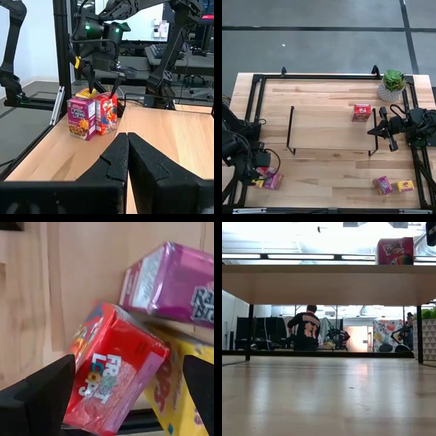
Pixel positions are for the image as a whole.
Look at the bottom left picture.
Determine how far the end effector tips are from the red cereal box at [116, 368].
0.4 in

